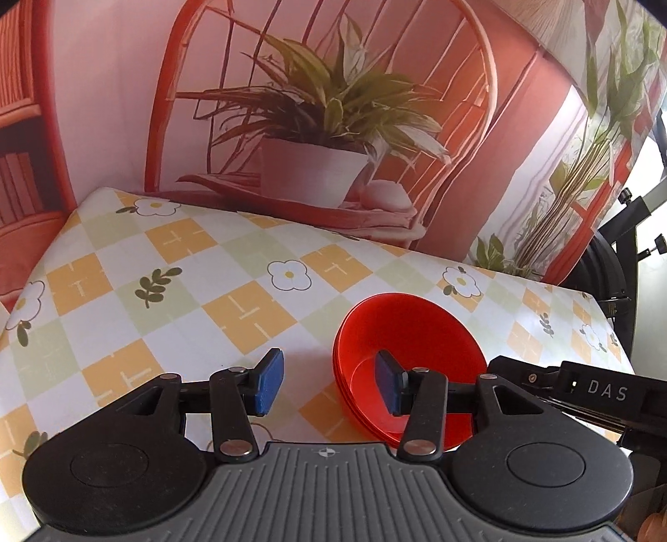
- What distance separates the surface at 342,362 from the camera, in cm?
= 18.2
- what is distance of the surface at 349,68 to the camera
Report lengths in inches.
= 10.8
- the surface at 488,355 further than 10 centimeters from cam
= yes
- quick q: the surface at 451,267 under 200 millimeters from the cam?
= no
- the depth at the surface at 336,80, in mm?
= 285
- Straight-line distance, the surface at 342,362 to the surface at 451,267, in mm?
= 273
